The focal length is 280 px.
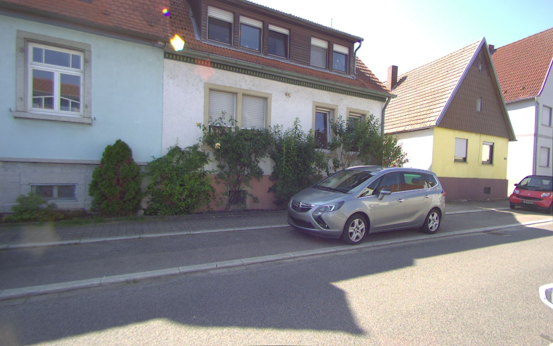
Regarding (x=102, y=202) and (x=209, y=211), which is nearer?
(x=102, y=202)

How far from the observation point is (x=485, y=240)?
676 centimetres

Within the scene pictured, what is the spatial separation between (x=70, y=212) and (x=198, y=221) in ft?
10.3

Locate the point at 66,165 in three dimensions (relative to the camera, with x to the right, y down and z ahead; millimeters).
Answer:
(-5292, -225, 7080)

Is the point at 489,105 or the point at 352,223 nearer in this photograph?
the point at 352,223

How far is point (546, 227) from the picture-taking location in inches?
343

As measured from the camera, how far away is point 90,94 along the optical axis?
23.8ft

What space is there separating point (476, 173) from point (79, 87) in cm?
1859

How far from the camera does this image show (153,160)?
793 cm

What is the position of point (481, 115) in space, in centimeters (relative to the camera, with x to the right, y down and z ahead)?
(1125, -316, 1573)

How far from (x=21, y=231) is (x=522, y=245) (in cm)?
1052

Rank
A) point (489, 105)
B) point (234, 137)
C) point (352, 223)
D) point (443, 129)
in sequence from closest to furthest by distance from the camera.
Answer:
point (352, 223), point (234, 137), point (443, 129), point (489, 105)

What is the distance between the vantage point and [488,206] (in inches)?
488

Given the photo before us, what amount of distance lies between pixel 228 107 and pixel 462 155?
13276 mm

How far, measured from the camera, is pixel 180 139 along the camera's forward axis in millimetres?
8363

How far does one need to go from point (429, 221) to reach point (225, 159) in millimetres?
5942

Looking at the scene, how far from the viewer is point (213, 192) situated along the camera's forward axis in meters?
8.82

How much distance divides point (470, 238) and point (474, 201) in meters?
8.39

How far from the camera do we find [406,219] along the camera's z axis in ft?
22.8

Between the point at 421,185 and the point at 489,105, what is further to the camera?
the point at 489,105

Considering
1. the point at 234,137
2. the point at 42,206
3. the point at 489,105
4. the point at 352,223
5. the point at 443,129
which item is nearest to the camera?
the point at 352,223

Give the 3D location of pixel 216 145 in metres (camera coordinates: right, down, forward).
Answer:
(-1.69, -0.76, 7.68)

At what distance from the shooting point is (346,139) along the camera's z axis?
9.43 metres
